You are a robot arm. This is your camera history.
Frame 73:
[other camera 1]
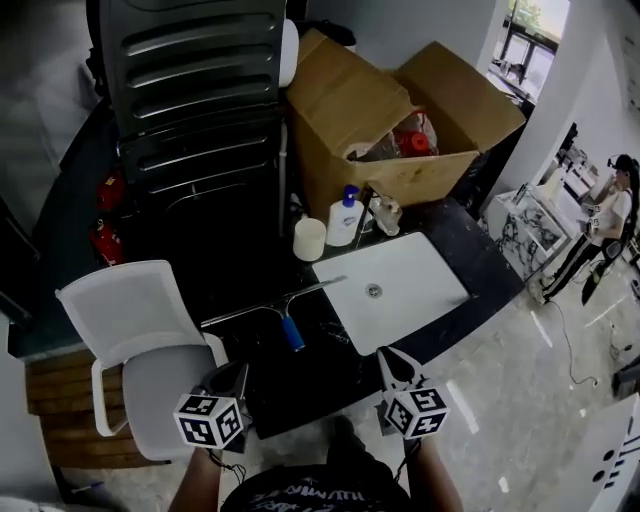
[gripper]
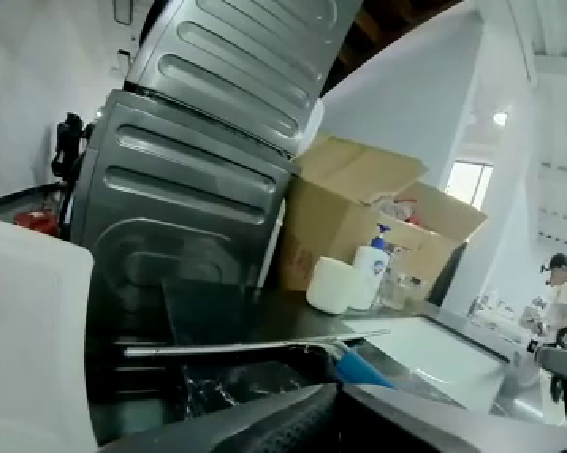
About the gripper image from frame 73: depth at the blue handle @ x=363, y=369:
0.7 feet
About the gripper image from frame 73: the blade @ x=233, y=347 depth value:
0.7 feet
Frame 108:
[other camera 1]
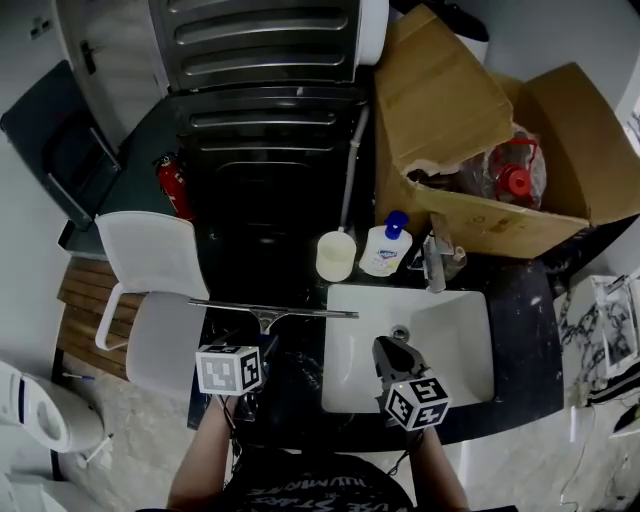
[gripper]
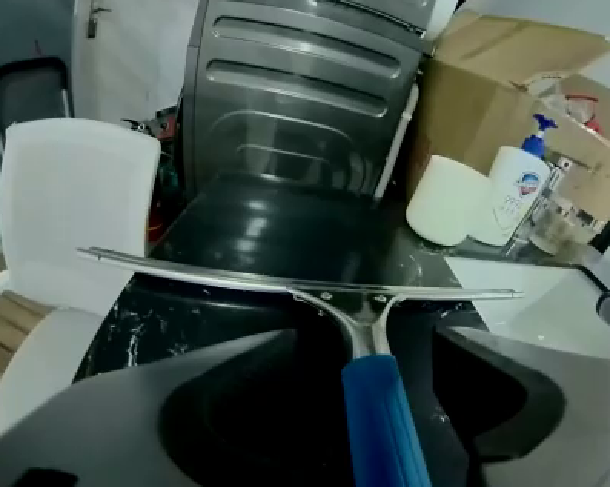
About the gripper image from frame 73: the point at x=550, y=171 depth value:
7.3 feet
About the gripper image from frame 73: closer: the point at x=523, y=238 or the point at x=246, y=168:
The point at x=246, y=168
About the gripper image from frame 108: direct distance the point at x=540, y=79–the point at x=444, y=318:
1.3 feet
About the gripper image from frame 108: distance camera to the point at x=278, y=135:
1.8 feet
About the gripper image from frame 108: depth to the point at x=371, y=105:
1.6 feet
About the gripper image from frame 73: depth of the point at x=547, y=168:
7.4 feet
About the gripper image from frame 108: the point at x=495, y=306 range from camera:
0.6 feet
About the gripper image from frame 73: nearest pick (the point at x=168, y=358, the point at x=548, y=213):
The point at x=168, y=358
